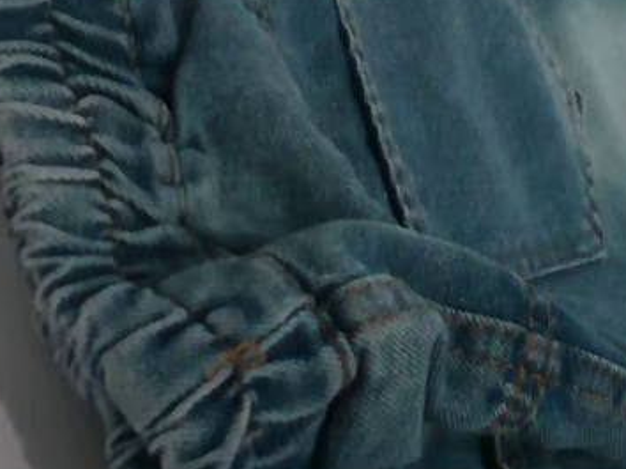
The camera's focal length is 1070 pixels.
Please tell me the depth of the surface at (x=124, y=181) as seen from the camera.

230 mm

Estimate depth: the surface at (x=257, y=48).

267 mm

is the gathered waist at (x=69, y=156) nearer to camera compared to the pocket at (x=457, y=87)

Yes

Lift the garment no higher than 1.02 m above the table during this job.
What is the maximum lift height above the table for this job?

1.02 m

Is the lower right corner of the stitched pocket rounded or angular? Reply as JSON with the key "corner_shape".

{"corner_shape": "angular"}

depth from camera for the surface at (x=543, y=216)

367 mm

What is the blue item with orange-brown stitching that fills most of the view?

It is a denim garment.

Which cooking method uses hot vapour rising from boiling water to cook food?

Steaming

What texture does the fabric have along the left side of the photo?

Gathered and wrinkled

